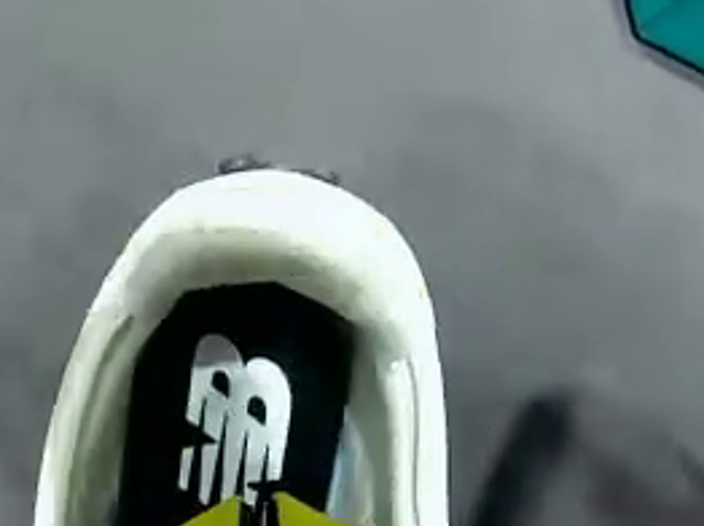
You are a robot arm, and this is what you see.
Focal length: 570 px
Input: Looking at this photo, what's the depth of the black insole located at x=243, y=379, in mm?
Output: Roughly 139 millimeters.
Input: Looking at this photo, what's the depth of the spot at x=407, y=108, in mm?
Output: Roughly 224 millimeters.
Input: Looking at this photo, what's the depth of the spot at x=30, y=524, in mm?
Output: Roughly 161 millimeters.
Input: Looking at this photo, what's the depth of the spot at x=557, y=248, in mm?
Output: Roughly 227 millimeters.
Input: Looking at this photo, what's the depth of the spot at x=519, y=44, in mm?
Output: Roughly 246 millimeters.
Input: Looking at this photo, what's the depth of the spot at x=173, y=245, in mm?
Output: Roughly 110 millimeters.
